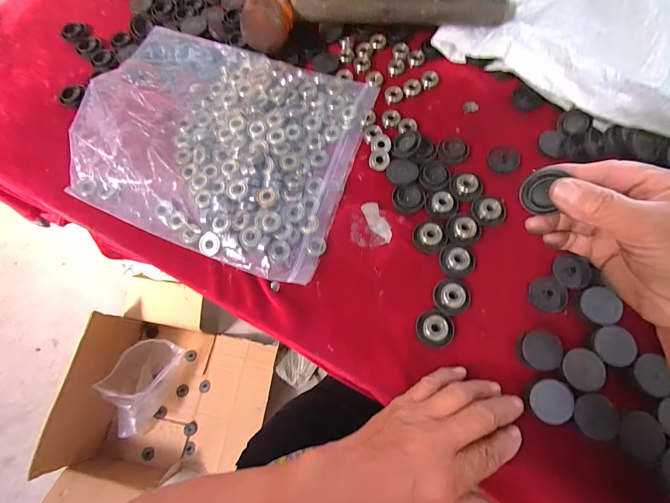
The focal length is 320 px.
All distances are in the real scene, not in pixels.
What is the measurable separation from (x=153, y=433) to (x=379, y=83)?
1010 millimetres

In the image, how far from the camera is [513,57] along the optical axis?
1.160 feet

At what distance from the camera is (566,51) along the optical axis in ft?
1.056

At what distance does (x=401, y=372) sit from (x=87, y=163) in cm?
37.0

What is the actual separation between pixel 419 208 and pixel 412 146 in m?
0.071

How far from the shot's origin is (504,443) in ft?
0.785

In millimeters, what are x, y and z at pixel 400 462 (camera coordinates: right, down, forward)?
(45, 146, 221)

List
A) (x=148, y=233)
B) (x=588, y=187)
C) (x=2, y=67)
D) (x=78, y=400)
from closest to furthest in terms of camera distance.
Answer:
(x=588, y=187) < (x=148, y=233) < (x=2, y=67) < (x=78, y=400)

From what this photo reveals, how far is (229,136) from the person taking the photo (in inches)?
14.01

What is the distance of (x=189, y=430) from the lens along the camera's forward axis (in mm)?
874

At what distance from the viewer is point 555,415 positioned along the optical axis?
10.06 inches

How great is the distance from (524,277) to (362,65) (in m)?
0.308

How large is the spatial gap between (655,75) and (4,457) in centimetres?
170.1

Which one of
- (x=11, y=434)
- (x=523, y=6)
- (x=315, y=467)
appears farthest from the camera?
(x=11, y=434)

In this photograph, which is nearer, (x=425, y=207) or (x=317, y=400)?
(x=425, y=207)

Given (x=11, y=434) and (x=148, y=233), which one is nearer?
(x=148, y=233)

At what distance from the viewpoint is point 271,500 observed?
237 mm

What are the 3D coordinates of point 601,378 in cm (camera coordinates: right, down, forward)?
(21.8, 10.4, 26.3)

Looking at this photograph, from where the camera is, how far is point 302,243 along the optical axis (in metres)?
0.318

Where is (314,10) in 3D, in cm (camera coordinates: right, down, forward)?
(-2.4, -27.9, 37.2)

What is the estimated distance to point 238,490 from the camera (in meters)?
0.247

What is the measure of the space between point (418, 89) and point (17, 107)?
483mm

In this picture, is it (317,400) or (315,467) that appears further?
(317,400)
